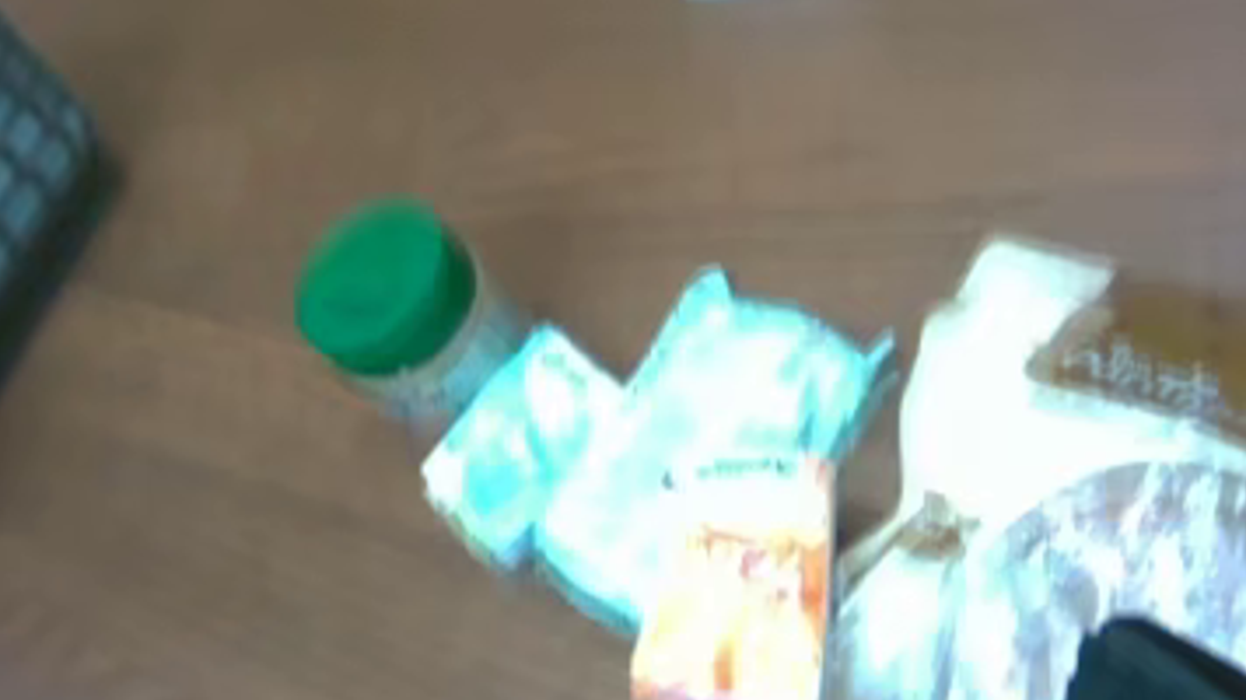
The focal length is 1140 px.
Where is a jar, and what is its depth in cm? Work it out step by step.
Location: (411, 320)
Opposite edges: (329, 234), (482, 387)
Size in pixels = sqrt((482 - 329)**2 + (387 - 234)**2) = 216 px
True size ~ 8.2 cm
Distance = focal length * true size / size in pixels = 1140 * 8.2 / 216 = 43.3 cm
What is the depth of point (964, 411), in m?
0.348
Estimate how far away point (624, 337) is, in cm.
45.2
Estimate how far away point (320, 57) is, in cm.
67.3
